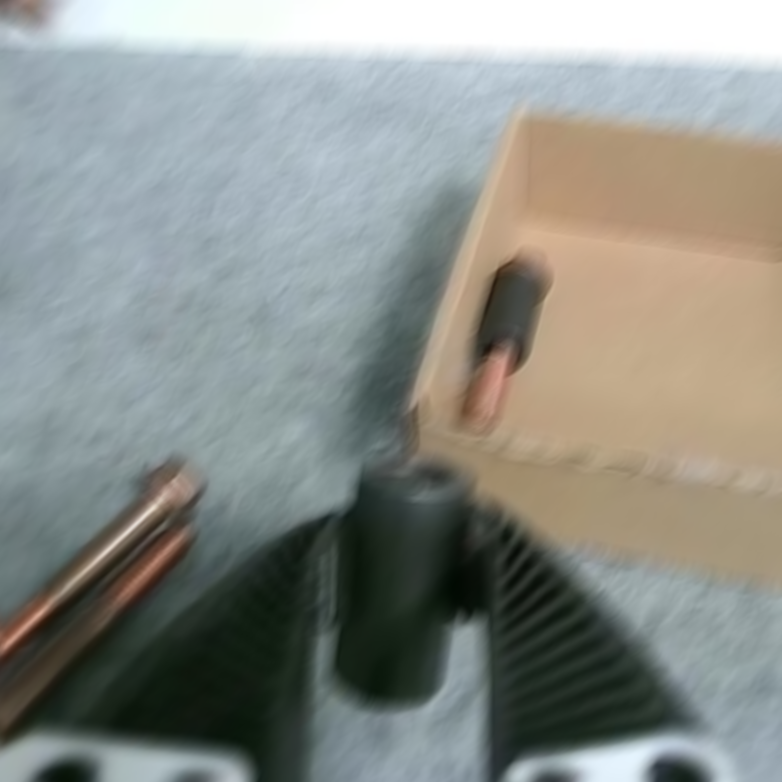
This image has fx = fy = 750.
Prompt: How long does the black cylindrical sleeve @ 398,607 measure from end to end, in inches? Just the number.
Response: 1.5

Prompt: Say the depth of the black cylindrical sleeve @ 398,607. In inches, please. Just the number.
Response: 4.3

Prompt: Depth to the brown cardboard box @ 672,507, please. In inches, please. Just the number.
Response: 7.3

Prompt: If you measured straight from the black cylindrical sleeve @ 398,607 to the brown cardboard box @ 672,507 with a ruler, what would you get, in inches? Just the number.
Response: 3.9

